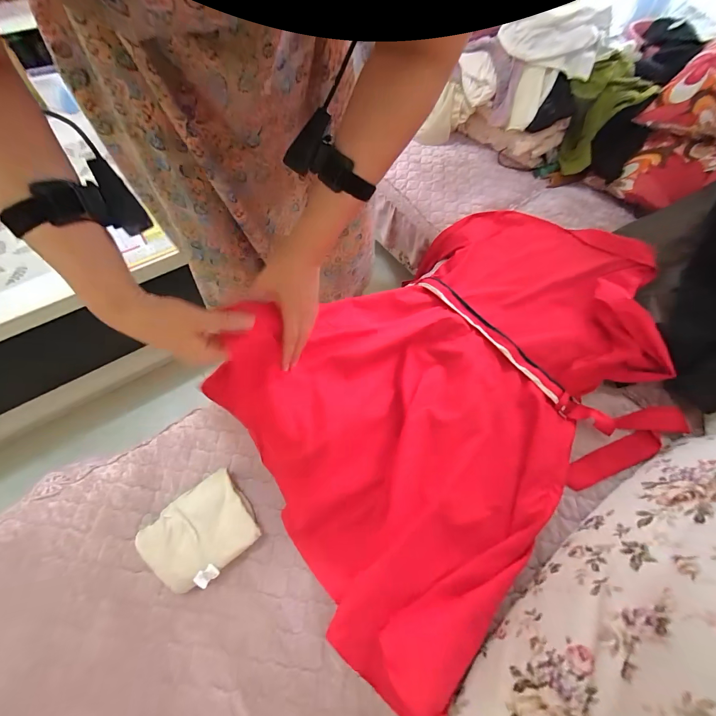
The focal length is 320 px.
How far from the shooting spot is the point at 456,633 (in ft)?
1.293

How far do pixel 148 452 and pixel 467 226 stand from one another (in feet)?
2.860

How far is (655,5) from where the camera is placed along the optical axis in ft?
3.719

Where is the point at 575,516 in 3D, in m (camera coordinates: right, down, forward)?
(0.350, 0.254, 0.520)

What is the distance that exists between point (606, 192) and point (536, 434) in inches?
30.48

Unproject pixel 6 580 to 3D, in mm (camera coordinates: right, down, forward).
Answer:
(-518, 328, 475)

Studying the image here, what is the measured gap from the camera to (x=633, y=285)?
2.127 ft

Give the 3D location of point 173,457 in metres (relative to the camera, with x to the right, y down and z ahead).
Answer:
(-0.315, 0.170, 0.552)

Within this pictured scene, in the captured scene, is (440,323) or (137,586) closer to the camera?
(137,586)

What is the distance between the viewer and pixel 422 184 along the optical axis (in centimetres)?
94.8

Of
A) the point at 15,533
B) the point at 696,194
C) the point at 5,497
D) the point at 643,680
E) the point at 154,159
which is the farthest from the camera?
the point at 5,497

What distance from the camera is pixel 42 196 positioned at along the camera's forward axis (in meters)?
0.284

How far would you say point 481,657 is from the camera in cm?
41.1

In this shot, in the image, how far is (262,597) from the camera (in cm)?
45.6

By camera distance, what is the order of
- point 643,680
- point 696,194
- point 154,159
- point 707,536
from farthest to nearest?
1. point 696,194
2. point 154,159
3. point 707,536
4. point 643,680

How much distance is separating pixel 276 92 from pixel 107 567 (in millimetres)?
690

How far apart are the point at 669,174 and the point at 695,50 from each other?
48.1cm

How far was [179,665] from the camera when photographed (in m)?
0.428

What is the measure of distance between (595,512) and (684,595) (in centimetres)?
18.0

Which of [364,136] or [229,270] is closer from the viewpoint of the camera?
[364,136]

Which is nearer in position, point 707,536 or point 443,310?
point 707,536

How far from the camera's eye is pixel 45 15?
1.105ft

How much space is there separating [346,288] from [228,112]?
405mm
